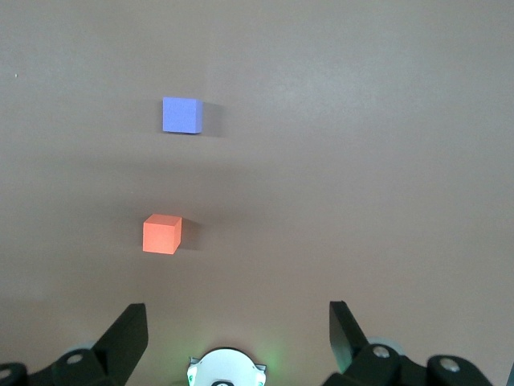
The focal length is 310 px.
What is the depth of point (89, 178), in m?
0.651
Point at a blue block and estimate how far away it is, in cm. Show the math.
Position in the image: (181, 112)
Endpoints: (163, 115), (201, 115)
Apparent size = 201 - 163 = 38 px
Physical size ≈ 6.9 cm
Depth = focal length · physical size / apparent size = 310 · 6.9 / 38 = 56.3 cm
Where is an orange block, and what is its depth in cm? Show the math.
Position in the image: (161, 228)
Endpoints: (159, 253), (163, 214)
Apparent size = √((163 - 159)² + (253 - 214)²) = 39 px
Physical size ≈ 8.0 cm
Depth = focal length · physical size / apparent size = 310 · 8.0 / 39 = 63.6 cm
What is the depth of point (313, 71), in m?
0.587
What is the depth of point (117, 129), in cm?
62.4
